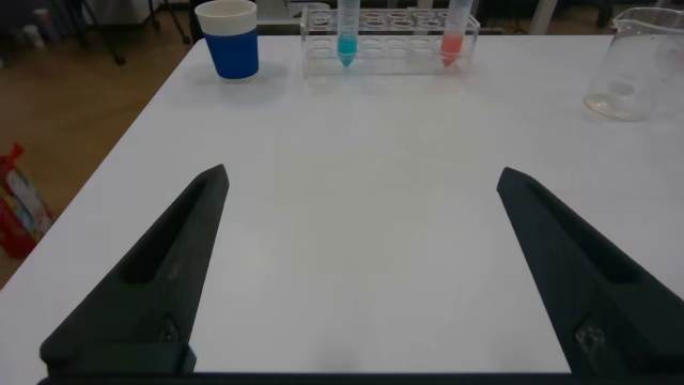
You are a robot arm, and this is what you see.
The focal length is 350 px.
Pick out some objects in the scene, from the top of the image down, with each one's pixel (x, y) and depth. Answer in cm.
1. tube with red liquid: [456, 19], 45.3 cm
2. blue and white cup: [229, 27], 42.3 cm
3. clear plastic tube rack: [390, 42], 52.4 cm
4. tube with blue liquid: [344, 54], 47.8 cm
5. glass beaker: [644, 55], 36.5 cm

